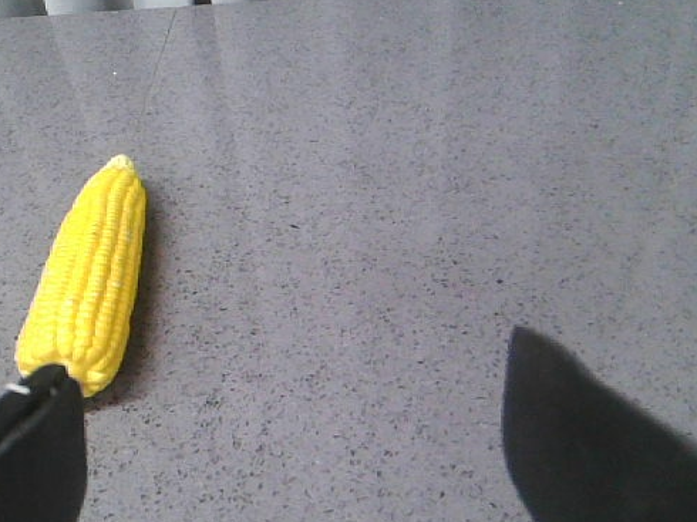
(1) How far ahead, along the approach direction, is the corn from the gripper fingers?
Solution: about 193 mm
(2) For the corn, what's the left/right correction for the gripper?
Solution: left by 101 mm
